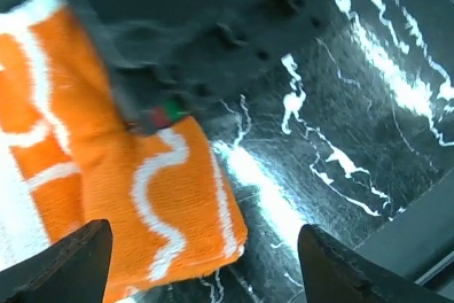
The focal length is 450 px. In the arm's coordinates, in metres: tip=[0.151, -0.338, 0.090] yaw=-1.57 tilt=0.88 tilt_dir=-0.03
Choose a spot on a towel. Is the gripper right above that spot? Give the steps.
Towel: pixel (44, 156)
Going straight down, the gripper lands at: (201, 229)
Offset right in the image ≈ -0.071 m
Offset up in the image ≈ 0.030 m
Image right, in the arm's axes = (cos(yaw), sin(yaw)) = (cos(-1.57), sin(-1.57)) = (0.001, -1.000)
Image up, in the arm's axes = (-sin(yaw), cos(yaw)) = (1.000, 0.001)
Move = offset right · image right + offset up · image up = -0.071 · (0.001, -1.000) + 0.030 · (1.000, 0.001) = (0.030, 0.071) m
Target = tip + move = (0.151, -0.338) + (0.030, 0.071) = (0.181, -0.267) m
Length of the move = √(0.030² + 0.071²) = 0.077 m
Lined up (within 0.02 m)? 0.077 ≥ 0.02, so no
